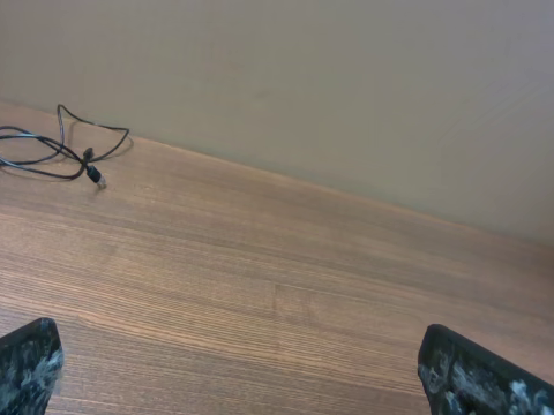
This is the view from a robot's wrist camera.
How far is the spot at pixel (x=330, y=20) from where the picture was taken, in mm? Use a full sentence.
From the viewpoint of this photo, the spot at pixel (x=330, y=20) is 540 mm away.
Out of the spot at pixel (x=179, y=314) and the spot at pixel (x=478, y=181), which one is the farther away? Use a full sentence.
Comparing the spot at pixel (x=478, y=181) and the spot at pixel (x=179, y=314), the more distant object is the spot at pixel (x=478, y=181).
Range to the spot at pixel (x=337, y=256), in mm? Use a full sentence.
Judging by eye, the spot at pixel (x=337, y=256) is 474 mm from the camera.
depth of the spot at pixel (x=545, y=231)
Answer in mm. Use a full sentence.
The camera sees the spot at pixel (x=545, y=231) at a depth of 752 mm.
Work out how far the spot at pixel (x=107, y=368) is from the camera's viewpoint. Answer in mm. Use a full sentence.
The depth at the spot at pixel (x=107, y=368) is 251 mm.
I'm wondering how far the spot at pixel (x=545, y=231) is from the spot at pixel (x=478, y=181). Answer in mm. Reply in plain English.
Straight-line distance, the spot at pixel (x=478, y=181) to the spot at pixel (x=545, y=231): 192 mm.
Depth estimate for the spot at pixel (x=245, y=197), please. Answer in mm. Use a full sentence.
The estimated depth of the spot at pixel (x=245, y=197) from the camera is 526 mm.
